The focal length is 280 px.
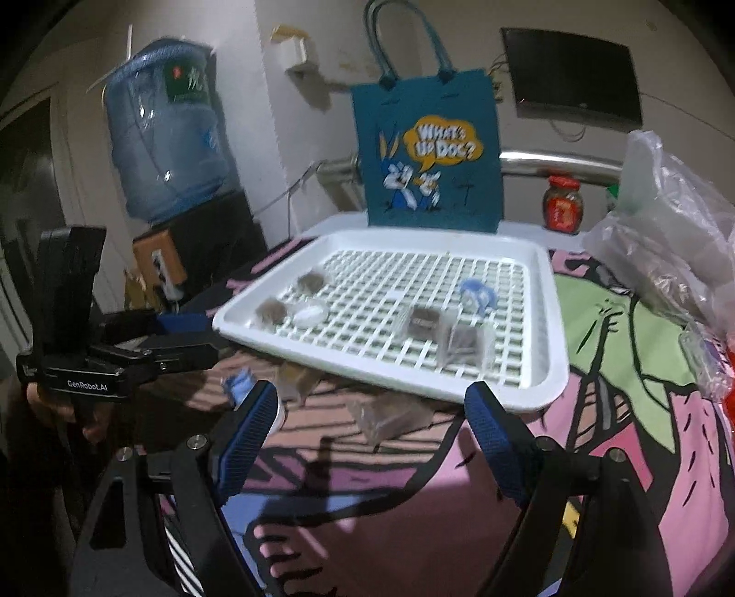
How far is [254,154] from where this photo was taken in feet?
1.803

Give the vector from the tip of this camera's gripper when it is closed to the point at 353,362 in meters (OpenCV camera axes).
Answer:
(-0.012, -0.001, 0.053)

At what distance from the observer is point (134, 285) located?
0.869m

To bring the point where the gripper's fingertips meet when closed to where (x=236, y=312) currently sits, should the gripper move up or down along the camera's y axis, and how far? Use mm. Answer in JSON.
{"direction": "up", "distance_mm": 31}

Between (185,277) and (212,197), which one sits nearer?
(185,277)

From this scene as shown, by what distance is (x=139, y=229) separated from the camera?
1.215 m

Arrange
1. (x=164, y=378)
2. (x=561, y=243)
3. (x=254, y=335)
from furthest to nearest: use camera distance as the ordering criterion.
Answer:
(x=561, y=243)
(x=164, y=378)
(x=254, y=335)

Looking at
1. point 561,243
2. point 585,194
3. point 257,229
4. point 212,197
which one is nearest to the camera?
point 561,243

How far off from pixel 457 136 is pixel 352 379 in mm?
424

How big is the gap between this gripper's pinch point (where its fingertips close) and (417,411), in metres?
0.052

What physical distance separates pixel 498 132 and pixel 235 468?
20.00 inches

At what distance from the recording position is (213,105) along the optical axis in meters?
0.503

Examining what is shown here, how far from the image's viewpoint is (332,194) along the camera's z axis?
71.1 cm

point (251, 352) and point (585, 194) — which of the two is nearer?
point (251, 352)

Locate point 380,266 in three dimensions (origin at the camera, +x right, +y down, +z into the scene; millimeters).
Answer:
(14, -53, 357)

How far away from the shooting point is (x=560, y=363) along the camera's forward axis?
0.150 meters

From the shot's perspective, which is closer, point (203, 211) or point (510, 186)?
point (203, 211)

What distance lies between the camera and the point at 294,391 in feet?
0.656

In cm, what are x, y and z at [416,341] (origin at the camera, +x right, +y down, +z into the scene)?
(3.9, 2.7, 22.9)

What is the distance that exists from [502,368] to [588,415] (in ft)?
0.256

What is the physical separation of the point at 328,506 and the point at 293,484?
0.028 metres

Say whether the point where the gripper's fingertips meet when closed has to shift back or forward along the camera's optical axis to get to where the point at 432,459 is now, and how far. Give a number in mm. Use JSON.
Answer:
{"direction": "forward", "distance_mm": 22}

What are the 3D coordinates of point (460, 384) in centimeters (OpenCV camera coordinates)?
(5.3, 4.4, 15.4)

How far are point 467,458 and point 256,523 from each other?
13.5 cm

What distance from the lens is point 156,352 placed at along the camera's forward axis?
139 millimetres

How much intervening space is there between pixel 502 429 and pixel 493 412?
1.0 cm

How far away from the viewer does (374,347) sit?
0.763 feet
